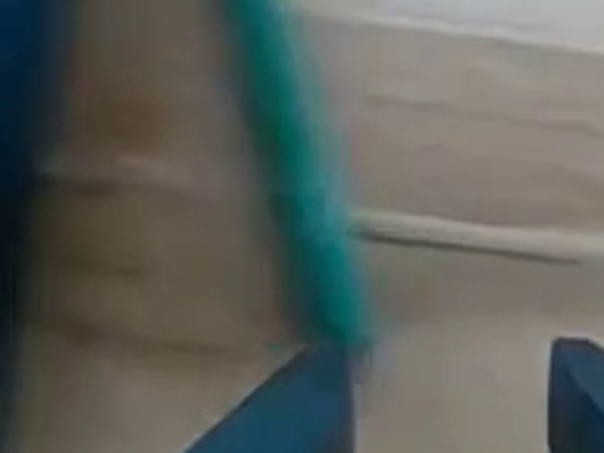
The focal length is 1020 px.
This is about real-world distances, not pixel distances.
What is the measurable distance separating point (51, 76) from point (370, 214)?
0.160 feet

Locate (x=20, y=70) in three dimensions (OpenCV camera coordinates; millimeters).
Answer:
(-39, -22, 143)

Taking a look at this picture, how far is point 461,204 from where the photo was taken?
0.435ft

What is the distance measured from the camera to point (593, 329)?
12.9 cm

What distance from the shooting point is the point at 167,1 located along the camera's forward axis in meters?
0.142

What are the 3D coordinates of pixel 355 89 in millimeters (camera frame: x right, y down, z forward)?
(7, -19, 136)

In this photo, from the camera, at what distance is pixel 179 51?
141mm

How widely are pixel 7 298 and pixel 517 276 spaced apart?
6.9cm

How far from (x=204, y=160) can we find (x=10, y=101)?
0.093 feet

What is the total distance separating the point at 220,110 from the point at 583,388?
69 mm

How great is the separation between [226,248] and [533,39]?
50 mm

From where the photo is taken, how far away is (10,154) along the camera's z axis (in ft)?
0.468

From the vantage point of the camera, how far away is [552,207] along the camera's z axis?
0.428ft

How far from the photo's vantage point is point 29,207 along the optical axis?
0.143m

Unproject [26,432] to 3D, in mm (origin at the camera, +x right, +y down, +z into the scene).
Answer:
(-37, 28, 142)

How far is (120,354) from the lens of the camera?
0.460 feet

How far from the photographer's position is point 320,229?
13.6 centimetres

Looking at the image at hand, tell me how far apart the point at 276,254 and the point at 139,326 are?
0.021 metres
